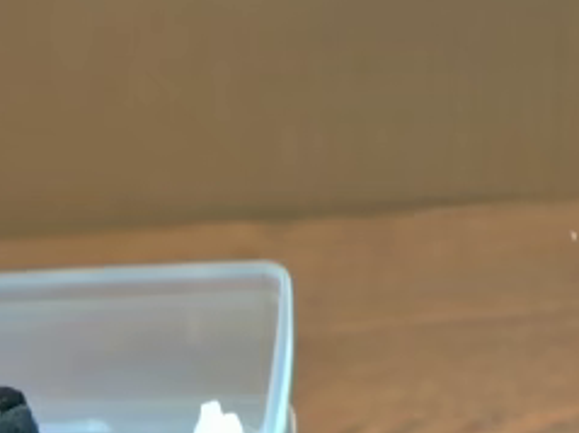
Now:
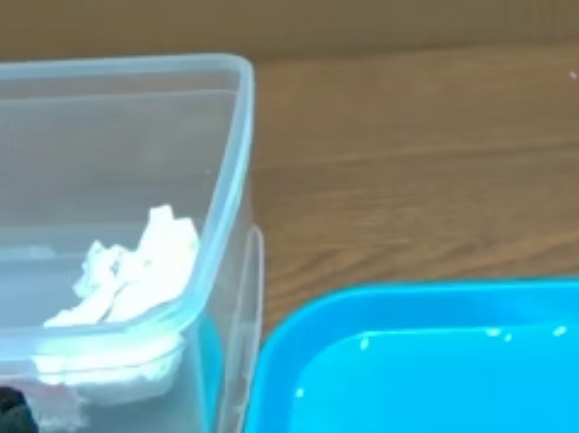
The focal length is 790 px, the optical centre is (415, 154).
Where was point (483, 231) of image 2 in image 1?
[491, 405]
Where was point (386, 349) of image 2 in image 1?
out of view
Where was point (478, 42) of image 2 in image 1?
[486, 198]
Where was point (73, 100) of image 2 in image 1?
[134, 300]
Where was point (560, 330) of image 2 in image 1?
out of view
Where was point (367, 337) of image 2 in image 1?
out of view
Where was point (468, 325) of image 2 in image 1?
out of view
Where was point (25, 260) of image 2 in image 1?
out of view
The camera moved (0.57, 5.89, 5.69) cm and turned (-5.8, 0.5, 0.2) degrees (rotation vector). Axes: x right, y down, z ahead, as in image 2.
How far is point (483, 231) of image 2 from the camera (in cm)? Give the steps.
Same point in image 1: (491, 405)
Lens distortion: small
With the camera's turn undone = (491, 405) rotated by (5.8, -0.5, -0.2) degrees = (483, 319)
Shift in y = 319 - 231 = 88 px
Pixels from centre = 319 - 154 = 165 px
Depth = (focal length · move down - pixels from centre · move ahead) / shift = (790 · 5.89 - 165 · 5.69) / 88 = (4653.1 - 938.85) / 88 = 3714.25 / 88 = 42.2 cm
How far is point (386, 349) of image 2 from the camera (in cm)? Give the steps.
Same point in image 1: out of view, so can't triangulate
Depth by eye ≈ 33.6 cm
